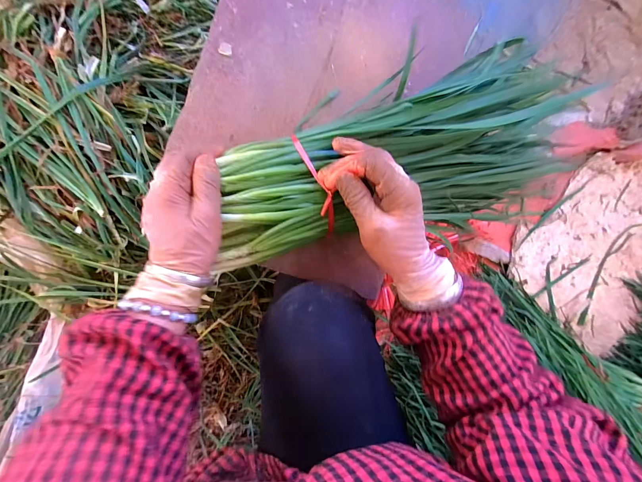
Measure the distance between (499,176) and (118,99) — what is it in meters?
0.568

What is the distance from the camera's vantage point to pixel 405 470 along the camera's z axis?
0.679 ft

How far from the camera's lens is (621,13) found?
34.46 inches

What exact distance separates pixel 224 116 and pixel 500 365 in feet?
1.354

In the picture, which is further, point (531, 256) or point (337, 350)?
point (531, 256)

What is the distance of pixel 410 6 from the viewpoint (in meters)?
0.413

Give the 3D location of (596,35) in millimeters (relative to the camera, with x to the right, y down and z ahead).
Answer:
(806, -598, 860)

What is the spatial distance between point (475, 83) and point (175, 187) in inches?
14.26

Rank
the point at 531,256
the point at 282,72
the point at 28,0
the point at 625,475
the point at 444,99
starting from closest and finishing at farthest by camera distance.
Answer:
1. the point at 625,475
2. the point at 444,99
3. the point at 282,72
4. the point at 28,0
5. the point at 531,256

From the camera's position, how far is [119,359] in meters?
0.223

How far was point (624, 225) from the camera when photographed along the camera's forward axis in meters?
0.871

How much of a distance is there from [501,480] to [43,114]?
25.60 inches

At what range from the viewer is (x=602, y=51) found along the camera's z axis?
857mm

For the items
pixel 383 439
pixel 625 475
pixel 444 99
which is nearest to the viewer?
pixel 625 475

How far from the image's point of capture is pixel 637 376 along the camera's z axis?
2.547 ft

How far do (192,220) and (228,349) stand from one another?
0.410m

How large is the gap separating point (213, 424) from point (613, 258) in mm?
1160

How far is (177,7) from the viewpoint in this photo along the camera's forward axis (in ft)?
1.874

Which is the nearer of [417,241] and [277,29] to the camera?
[417,241]

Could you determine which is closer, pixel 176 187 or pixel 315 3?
pixel 176 187

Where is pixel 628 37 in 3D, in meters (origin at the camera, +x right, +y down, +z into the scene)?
(0.910, -0.603, 0.873)

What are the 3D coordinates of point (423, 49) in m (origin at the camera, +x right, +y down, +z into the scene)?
(0.144, -0.268, 0.412)

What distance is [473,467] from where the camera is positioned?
0.220m
